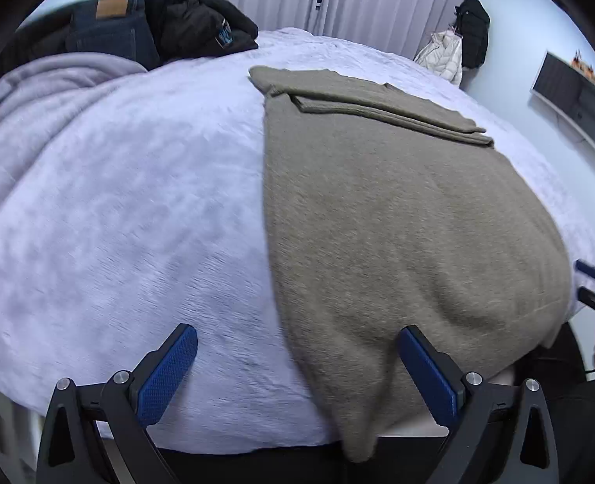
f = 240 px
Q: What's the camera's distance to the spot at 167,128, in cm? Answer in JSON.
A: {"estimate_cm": 18.4}
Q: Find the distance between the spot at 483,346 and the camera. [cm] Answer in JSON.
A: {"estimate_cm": 10.0}
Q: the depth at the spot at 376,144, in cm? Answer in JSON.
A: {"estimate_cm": 21.3}
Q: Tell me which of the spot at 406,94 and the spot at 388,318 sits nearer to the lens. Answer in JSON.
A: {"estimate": "spot at 388,318"}
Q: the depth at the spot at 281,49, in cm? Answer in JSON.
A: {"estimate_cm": 58.9}
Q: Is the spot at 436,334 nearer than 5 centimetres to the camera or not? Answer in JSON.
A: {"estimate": false}
